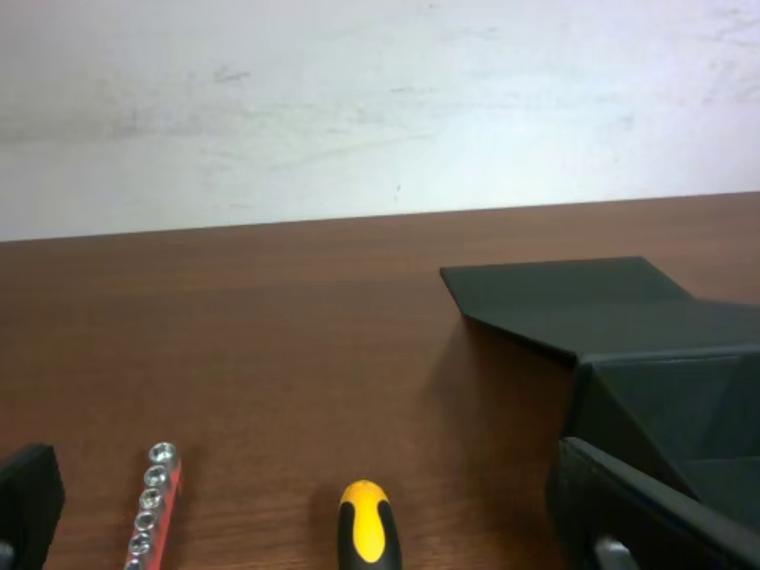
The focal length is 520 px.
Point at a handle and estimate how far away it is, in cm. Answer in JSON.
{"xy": [366, 529], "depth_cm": 23.4}
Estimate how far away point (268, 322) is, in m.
0.435
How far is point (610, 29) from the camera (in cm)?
53.5
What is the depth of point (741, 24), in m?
0.542
